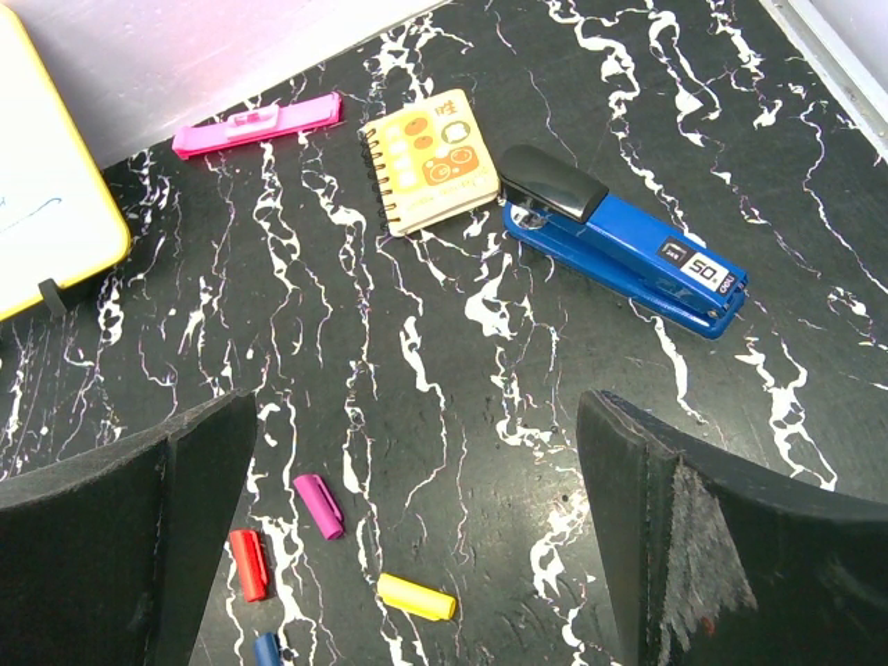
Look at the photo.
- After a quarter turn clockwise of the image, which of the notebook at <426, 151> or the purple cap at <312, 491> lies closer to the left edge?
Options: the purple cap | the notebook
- the purple cap
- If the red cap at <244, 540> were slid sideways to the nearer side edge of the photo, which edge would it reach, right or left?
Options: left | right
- left
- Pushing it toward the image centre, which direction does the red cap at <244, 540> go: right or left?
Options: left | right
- right
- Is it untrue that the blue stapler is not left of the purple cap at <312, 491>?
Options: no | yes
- no
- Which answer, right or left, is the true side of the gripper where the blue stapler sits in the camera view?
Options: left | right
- right
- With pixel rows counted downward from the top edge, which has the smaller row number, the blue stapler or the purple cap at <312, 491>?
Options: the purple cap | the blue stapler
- the blue stapler
